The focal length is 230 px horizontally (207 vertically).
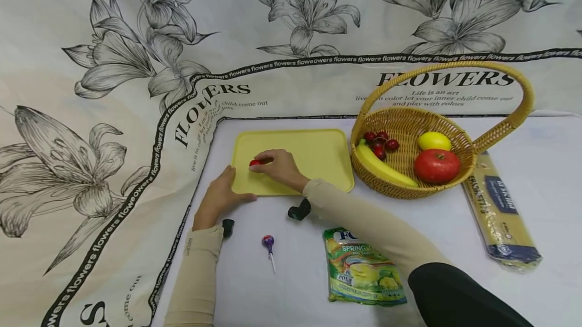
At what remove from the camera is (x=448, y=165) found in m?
0.478

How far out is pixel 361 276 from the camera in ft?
1.375

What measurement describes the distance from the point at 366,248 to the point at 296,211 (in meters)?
0.153

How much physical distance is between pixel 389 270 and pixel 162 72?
1.857 ft

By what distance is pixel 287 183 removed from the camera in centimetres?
46.5

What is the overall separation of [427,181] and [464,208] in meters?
0.095

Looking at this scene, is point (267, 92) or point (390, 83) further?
point (267, 92)

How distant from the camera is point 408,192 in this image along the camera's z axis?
1.567 ft

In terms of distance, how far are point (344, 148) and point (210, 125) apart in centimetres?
37.3

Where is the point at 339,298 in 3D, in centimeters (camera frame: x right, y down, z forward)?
(8.4, 26.4, 40.6)

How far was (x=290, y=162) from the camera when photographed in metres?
0.485

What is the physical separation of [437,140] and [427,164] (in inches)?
4.01

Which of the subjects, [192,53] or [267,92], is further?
[267,92]

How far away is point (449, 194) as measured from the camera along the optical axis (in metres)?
0.522

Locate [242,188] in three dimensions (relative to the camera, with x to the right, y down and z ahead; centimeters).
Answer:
(-12.1, 6.9, 55.5)

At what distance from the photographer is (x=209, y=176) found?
22.97 inches

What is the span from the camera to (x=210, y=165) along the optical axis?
60.5 cm

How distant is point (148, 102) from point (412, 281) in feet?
1.687

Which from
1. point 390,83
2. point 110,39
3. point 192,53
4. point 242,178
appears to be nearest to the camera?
point 110,39

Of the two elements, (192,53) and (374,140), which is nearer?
(192,53)

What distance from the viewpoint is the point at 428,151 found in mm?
509

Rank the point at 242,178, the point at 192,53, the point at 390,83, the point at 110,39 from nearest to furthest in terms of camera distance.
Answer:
the point at 110,39
the point at 390,83
the point at 192,53
the point at 242,178

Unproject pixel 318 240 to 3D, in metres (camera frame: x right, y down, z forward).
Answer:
(0.057, 0.177, 0.477)
